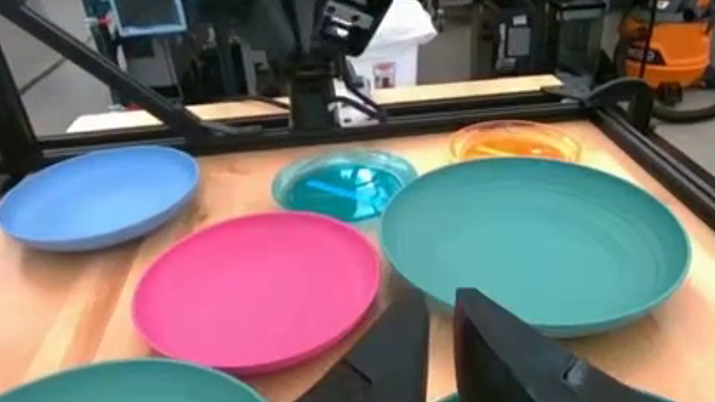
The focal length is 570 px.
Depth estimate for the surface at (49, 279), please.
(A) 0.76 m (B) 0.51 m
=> (B) 0.51 m
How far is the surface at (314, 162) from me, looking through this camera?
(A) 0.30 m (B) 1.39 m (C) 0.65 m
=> (C) 0.65 m
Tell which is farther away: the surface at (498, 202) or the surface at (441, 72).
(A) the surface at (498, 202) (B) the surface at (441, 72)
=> (B) the surface at (441, 72)
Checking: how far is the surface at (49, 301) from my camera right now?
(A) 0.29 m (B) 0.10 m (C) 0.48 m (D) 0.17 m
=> (C) 0.48 m
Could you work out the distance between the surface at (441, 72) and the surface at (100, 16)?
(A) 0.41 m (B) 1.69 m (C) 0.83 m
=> (B) 1.69 m
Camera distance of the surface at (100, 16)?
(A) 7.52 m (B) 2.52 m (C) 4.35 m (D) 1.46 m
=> (B) 2.52 m
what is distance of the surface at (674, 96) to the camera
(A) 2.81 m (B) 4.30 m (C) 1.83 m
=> (A) 2.81 m
